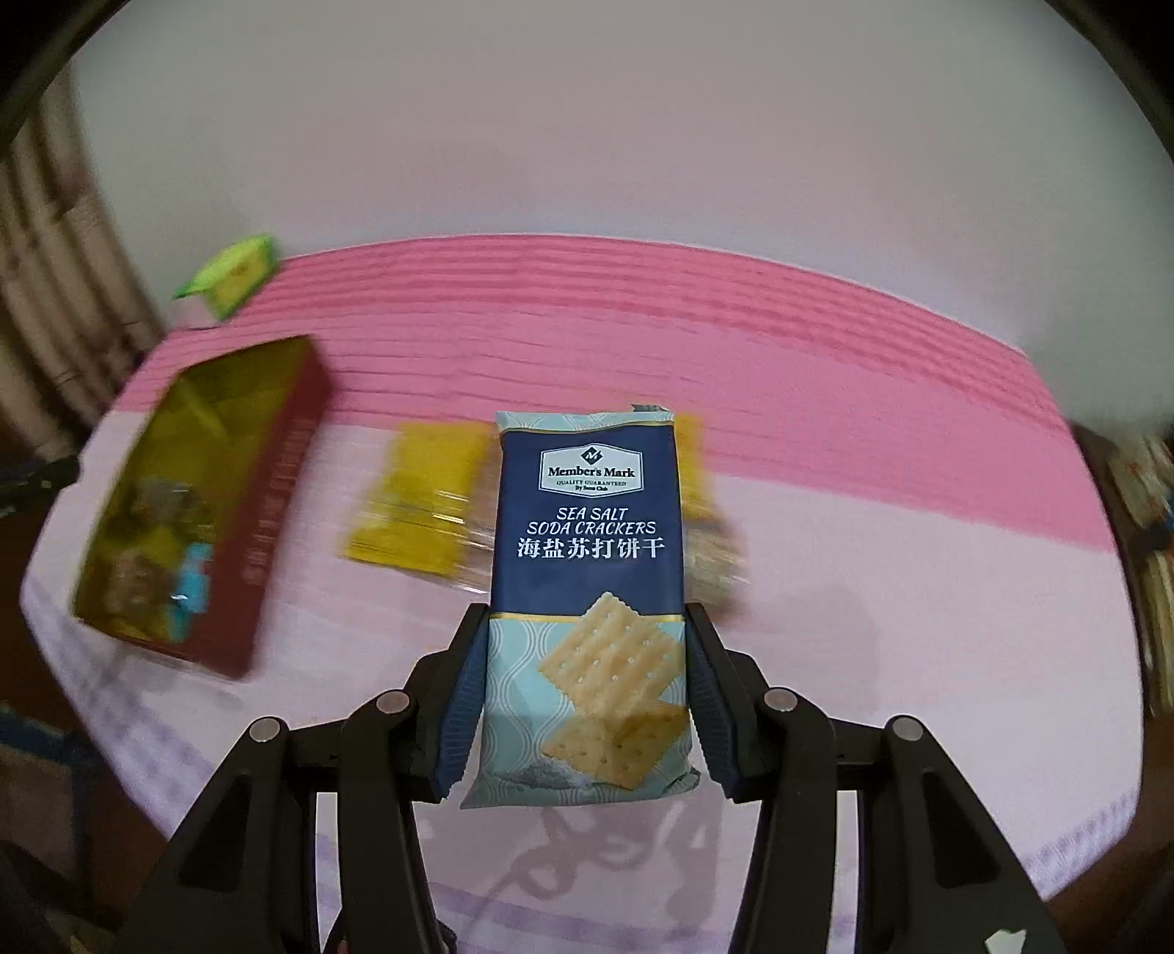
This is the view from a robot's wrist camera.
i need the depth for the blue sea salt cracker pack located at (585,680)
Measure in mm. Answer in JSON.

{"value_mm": 102}

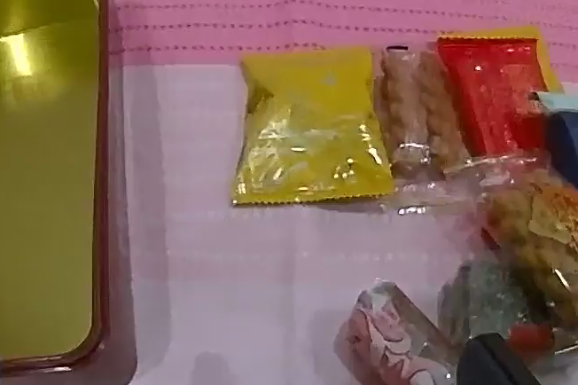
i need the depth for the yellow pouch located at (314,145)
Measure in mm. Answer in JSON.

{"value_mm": 253}

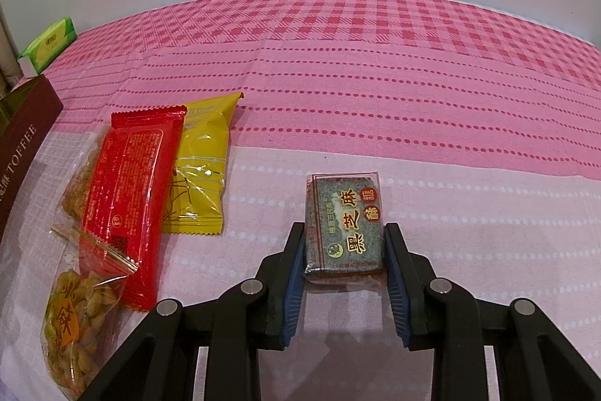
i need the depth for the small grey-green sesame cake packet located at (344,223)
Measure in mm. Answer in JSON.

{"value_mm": 109}

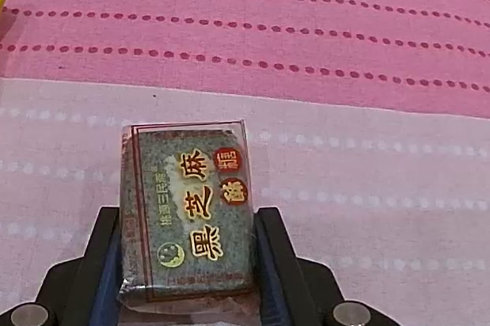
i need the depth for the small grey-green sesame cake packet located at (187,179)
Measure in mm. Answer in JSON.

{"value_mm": 113}

